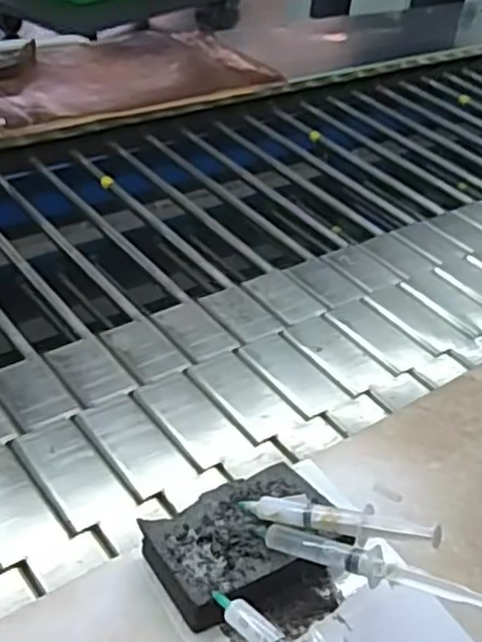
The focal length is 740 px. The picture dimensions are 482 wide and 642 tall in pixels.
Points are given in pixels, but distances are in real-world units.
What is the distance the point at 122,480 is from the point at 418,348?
1.230 feet

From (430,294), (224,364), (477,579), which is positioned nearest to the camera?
(477,579)

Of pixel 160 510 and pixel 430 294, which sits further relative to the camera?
pixel 430 294

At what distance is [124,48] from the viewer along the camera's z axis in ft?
4.434

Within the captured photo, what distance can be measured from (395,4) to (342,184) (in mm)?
1326

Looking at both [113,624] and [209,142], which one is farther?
[209,142]

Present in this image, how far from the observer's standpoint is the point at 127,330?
31.72 inches

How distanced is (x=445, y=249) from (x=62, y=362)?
1.804ft

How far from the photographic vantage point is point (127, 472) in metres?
0.643

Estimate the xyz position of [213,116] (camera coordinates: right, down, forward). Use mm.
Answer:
(-44, -327, 1289)

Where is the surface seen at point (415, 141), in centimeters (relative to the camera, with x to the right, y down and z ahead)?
(30.5, -30.3, 134.4)

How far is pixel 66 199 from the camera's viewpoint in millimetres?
1045

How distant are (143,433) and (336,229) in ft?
1.656

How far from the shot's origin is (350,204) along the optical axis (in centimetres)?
114.3

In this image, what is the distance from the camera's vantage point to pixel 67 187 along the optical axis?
1.068m

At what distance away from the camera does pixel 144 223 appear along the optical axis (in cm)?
104.5

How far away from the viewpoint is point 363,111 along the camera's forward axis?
54.95 inches

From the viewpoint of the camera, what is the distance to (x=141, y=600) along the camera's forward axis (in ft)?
1.568

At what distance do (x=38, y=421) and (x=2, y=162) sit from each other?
532 millimetres

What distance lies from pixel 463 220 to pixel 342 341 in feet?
1.235

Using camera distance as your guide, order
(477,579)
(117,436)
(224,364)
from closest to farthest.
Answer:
(477,579) → (117,436) → (224,364)

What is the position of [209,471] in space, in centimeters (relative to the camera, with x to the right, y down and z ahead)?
(-2.9, 13.8, 65.4)

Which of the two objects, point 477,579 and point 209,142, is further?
point 209,142
